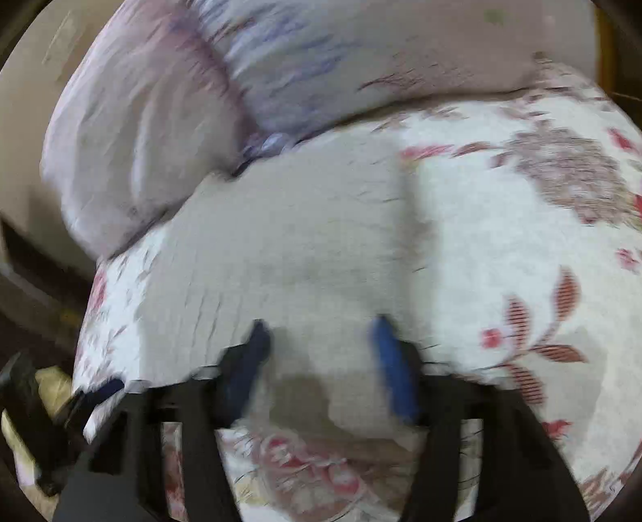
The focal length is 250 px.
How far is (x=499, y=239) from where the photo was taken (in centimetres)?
12.1

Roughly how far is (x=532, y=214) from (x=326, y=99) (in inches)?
8.56

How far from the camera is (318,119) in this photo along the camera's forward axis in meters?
0.24

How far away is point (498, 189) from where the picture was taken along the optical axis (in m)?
0.14

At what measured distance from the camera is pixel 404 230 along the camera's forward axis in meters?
0.14

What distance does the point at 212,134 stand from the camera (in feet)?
0.83

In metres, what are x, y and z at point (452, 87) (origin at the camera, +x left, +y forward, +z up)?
(-0.133, 0.183, 0.177)

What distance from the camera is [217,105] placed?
0.772 feet

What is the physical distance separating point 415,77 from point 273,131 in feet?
0.56

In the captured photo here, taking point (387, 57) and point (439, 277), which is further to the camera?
point (387, 57)

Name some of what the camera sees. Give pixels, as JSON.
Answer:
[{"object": "sweater", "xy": [289, 248]}]

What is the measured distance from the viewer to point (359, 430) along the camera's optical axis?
9.6cm

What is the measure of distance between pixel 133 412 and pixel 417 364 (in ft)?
0.33

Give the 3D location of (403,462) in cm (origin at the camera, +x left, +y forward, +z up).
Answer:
(-4.1, 8.9, -10.0)

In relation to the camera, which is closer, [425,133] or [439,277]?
[439,277]

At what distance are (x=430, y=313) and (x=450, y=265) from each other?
0.03 metres

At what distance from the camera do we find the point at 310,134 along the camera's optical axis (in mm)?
260

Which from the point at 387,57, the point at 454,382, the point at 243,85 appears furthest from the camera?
the point at 243,85
